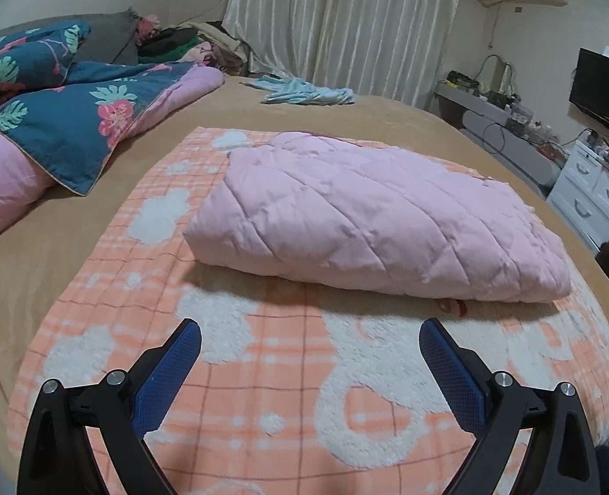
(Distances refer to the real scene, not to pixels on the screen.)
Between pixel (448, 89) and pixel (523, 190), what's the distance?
2.11 meters
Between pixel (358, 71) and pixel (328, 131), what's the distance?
2.12 meters
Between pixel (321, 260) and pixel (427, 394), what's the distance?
0.17 meters
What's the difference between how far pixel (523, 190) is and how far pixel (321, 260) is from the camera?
0.49 meters
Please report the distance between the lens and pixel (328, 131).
0.74 meters
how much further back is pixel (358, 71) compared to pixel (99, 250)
1.95 meters
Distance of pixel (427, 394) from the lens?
0.21 meters
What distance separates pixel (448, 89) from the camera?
2.14 meters
